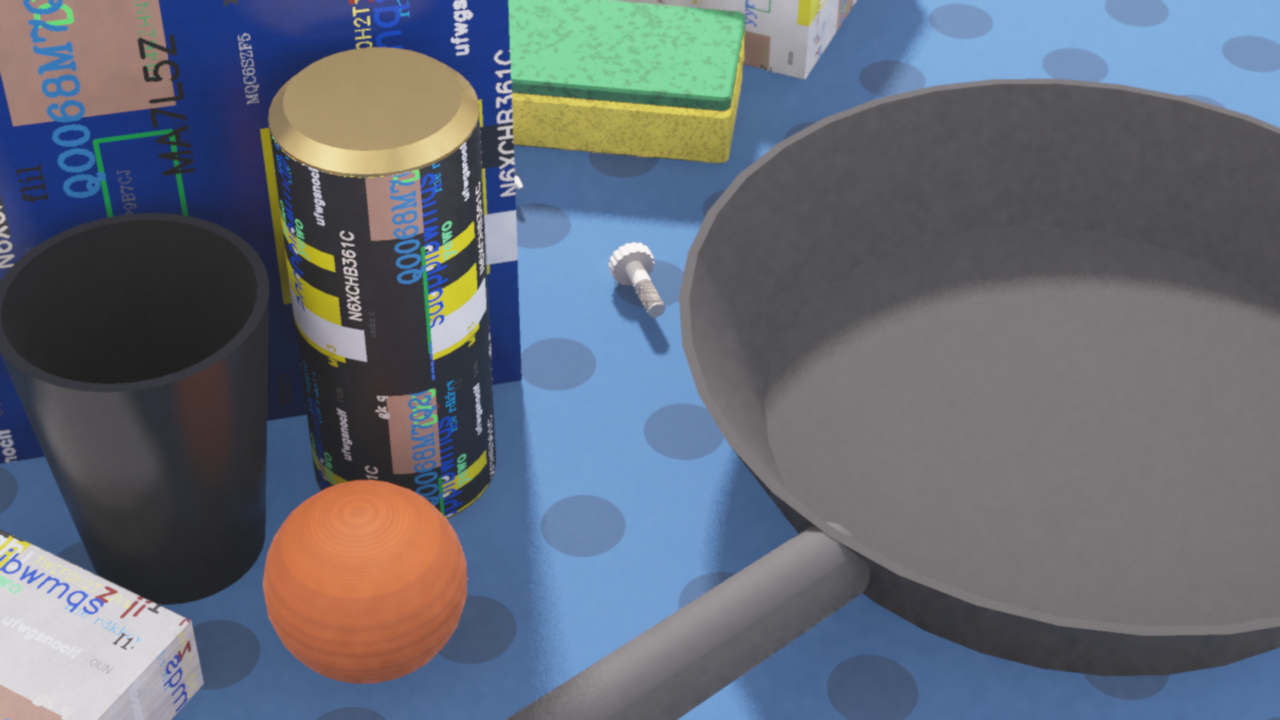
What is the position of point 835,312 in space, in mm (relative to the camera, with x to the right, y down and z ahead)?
(62, -15, 668)

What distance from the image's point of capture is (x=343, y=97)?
528 mm

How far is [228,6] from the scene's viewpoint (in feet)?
1.759

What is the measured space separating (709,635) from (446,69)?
6.27 inches

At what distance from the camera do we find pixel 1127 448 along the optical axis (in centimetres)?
62.4

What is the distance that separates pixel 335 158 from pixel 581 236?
19.7cm

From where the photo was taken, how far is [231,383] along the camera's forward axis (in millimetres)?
530

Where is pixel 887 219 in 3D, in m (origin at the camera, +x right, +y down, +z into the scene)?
(0.081, -0.046, 0.689)

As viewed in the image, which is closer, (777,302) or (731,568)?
(731,568)

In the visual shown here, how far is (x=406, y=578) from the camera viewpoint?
52.9 cm

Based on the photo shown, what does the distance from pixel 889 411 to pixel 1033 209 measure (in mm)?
109

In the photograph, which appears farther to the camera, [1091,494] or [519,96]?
[519,96]

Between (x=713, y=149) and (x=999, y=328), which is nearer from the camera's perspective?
(x=999, y=328)

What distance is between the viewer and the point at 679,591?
58.5cm

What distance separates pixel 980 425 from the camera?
0.630 metres

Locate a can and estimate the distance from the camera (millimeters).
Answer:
(389,271), 533 millimeters

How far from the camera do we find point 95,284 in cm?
56.7

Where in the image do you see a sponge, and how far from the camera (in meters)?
(625,78), 0.719 meters

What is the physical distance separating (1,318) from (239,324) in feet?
0.212
